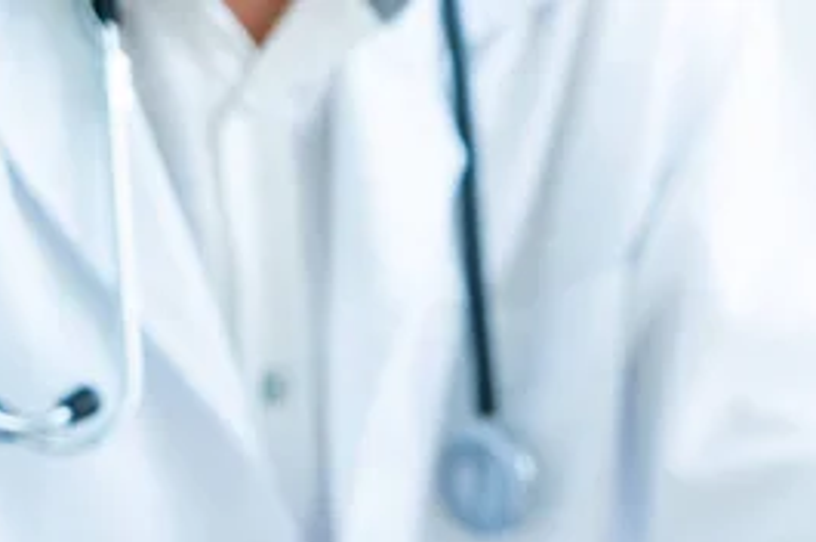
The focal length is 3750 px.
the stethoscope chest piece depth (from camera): 1.68 metres
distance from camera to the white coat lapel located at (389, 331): 1.67 metres
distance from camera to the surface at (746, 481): 1.68 metres
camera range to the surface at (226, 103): 1.66 metres
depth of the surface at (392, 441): 1.67 metres
